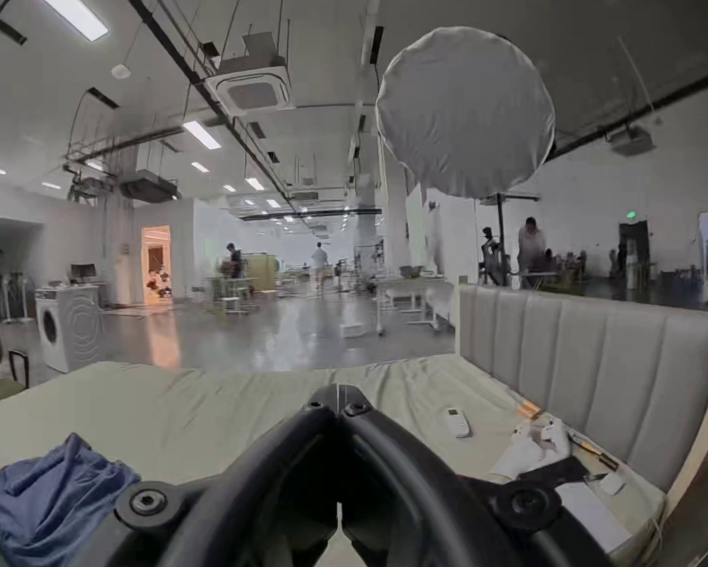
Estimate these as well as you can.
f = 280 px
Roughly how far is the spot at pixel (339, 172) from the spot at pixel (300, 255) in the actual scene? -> About 2.40 m
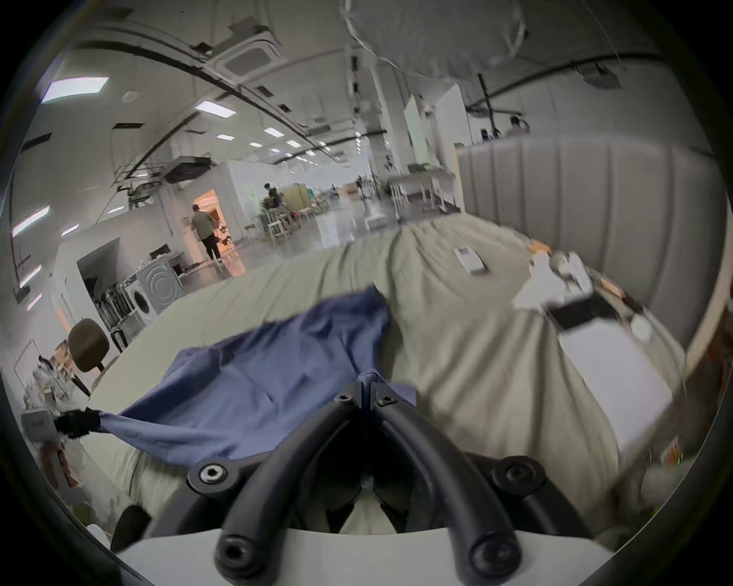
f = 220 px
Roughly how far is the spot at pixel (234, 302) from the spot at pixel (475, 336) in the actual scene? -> About 0.80 m
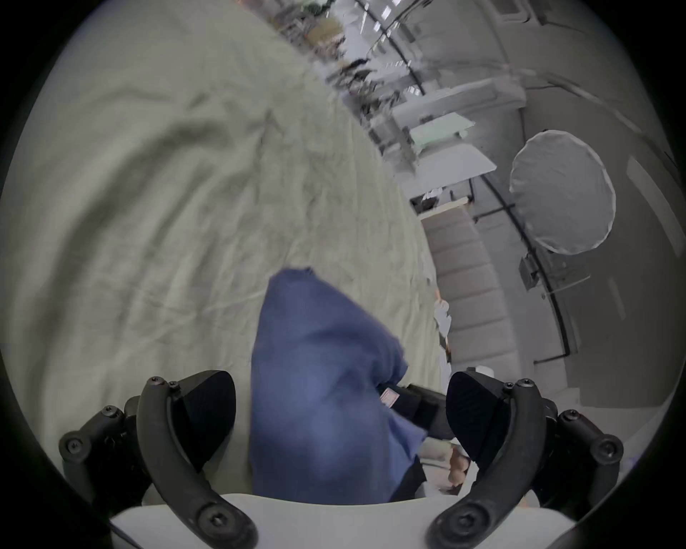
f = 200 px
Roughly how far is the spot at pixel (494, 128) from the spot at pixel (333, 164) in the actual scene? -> About 7.30 m
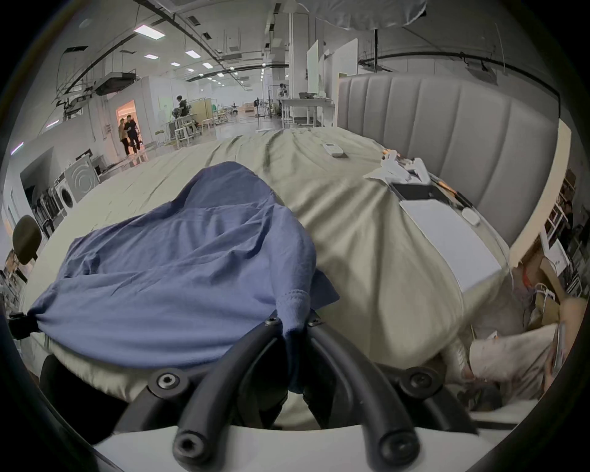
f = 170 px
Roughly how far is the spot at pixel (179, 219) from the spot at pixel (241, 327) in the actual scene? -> About 0.22 m
